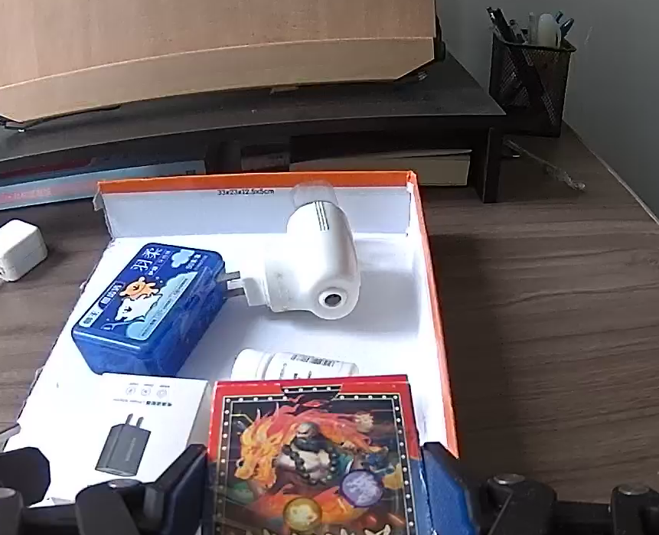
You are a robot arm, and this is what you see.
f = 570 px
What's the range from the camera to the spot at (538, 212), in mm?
435

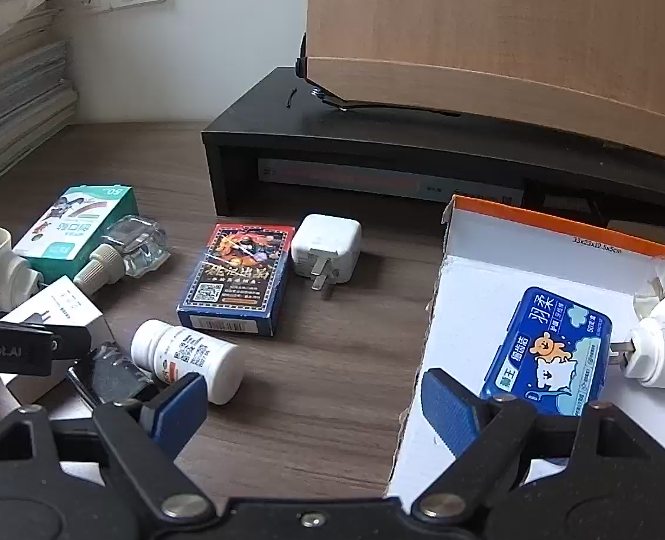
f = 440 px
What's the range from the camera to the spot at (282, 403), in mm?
225

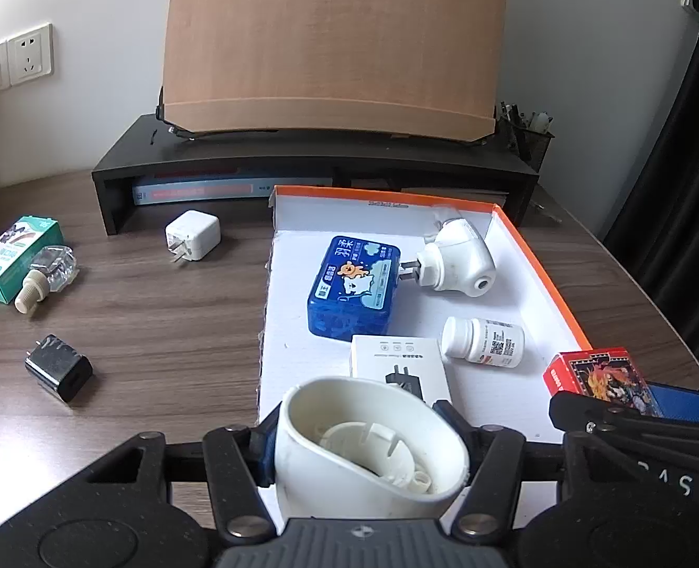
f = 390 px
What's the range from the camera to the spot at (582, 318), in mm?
343

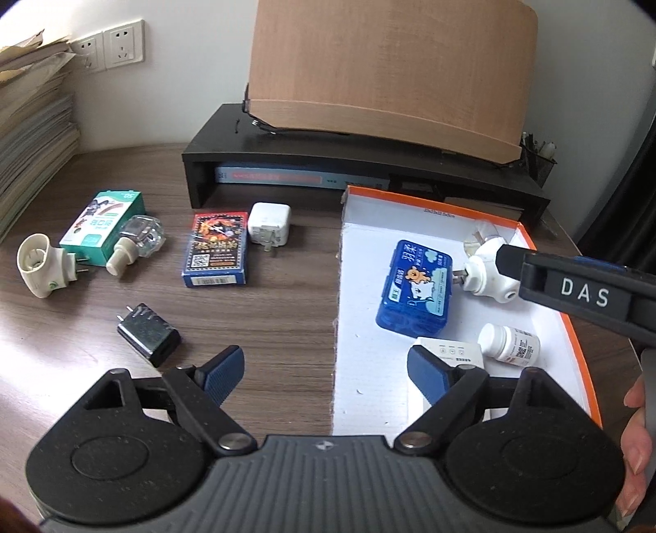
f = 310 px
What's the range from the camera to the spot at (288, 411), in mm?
206

